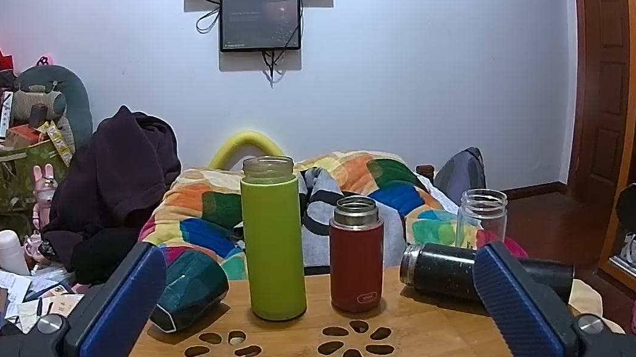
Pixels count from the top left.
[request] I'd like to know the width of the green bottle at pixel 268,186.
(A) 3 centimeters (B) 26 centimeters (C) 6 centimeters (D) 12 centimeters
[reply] (C) 6 centimeters
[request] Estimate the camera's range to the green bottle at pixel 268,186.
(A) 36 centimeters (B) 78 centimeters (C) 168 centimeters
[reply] (A) 36 centimeters
